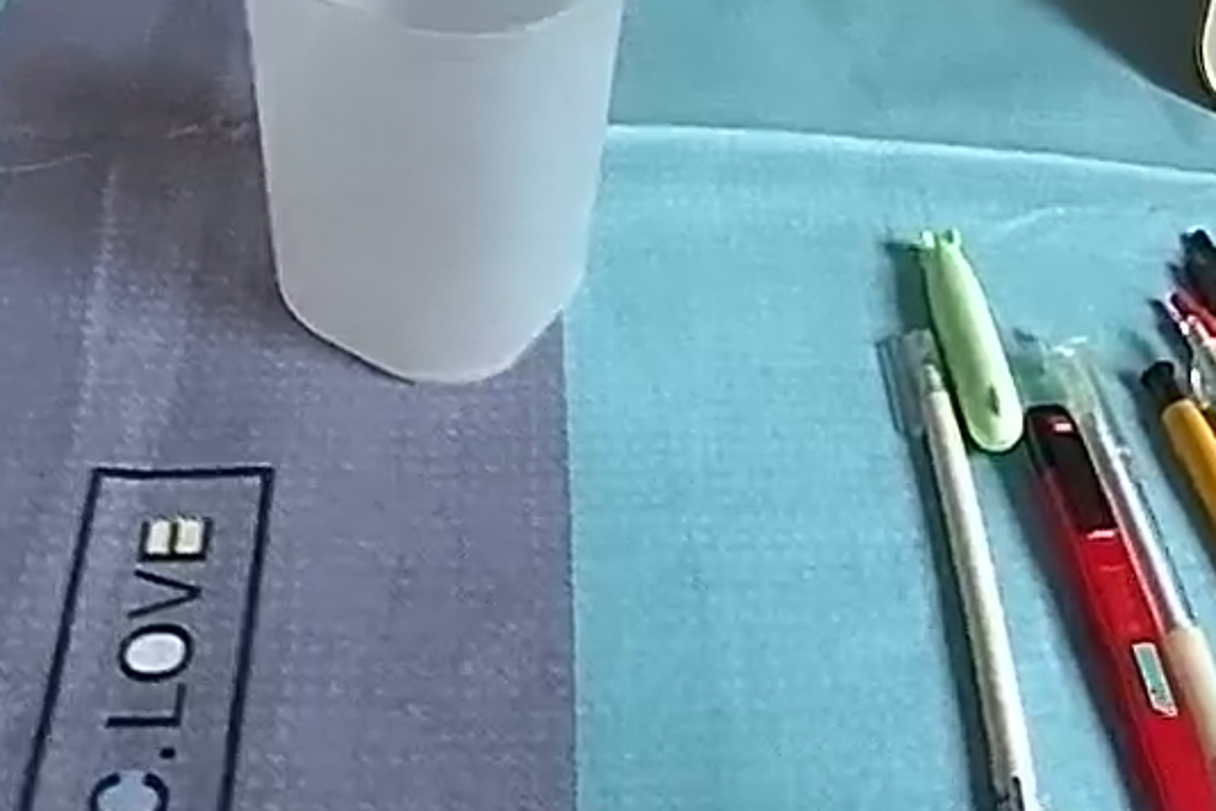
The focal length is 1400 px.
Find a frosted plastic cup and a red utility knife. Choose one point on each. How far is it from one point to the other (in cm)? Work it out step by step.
Frosted plastic cup: at (372, 201), depth ≈ 27.7 cm
Red utility knife: at (1182, 807), depth ≈ 23.8 cm
Gap across the image ≈ 19.8 cm
Depth gap = 27.7 - 23.8 = 3.9 cm
Distance = √(gap across the image² + depth gap²) = √(19.8² + 3.9²) = 20.2 cm
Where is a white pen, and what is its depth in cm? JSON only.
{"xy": [916, 345], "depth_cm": 31.9}
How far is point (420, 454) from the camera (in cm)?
30.0
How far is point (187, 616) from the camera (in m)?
0.274
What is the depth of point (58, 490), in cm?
29.2
